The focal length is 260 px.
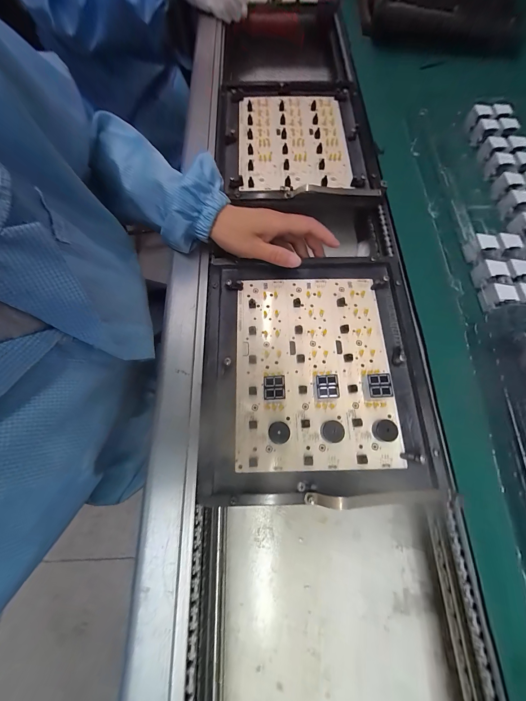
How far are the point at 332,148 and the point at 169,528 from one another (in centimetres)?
53.8

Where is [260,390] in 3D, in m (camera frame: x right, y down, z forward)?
(-0.003, 0.042, 0.277)

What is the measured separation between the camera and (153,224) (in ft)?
1.061

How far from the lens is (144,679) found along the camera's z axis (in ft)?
0.651

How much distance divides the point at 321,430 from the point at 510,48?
0.882 meters

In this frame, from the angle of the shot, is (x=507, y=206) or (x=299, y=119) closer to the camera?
(x=507, y=206)

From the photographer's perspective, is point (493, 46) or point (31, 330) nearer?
point (31, 330)

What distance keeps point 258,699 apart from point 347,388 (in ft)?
1.118

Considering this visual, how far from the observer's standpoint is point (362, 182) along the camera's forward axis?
0.374 meters

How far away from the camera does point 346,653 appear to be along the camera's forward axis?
0.954 feet

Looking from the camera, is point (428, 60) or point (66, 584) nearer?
point (428, 60)

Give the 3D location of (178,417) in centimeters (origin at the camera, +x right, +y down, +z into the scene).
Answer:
(-8.7, 6.8, 26.7)

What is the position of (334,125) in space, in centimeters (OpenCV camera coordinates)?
(11.5, -36.0, 40.6)

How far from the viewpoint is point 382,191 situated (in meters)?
0.353

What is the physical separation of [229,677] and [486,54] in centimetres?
110.4

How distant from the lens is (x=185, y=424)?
0.267 meters

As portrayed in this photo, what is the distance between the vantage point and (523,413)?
24.2 cm

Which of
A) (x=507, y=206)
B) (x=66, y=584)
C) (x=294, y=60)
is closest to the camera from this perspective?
(x=507, y=206)

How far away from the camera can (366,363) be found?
288 mm

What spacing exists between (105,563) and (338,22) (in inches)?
59.53

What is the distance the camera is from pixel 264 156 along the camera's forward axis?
0.385 m

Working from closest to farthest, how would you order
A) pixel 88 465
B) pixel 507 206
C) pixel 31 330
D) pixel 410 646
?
1. pixel 31 330
2. pixel 88 465
3. pixel 410 646
4. pixel 507 206

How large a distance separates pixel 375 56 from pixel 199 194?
0.575 meters
